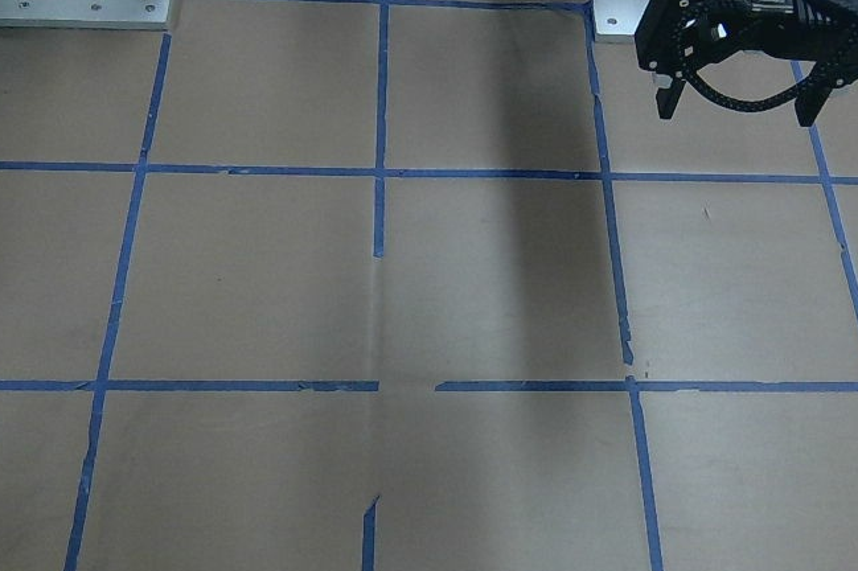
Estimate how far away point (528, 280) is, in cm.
90.9
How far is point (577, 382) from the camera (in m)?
0.86
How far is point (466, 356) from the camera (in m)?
0.87
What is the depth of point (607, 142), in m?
1.00
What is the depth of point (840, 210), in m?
0.97
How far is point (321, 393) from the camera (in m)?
0.84
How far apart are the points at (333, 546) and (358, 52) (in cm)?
54.4
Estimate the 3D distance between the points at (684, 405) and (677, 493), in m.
0.09
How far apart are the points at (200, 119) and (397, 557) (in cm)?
50.6
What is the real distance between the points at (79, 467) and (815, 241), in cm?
74.1
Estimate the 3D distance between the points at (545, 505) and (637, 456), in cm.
9.8
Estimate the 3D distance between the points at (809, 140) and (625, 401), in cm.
38.5
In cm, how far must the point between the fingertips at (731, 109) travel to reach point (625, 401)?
34.8
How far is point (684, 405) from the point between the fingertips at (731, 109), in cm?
35.2
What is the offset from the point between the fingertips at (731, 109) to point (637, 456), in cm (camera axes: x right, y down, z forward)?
-1.4, 27.9, 23.1
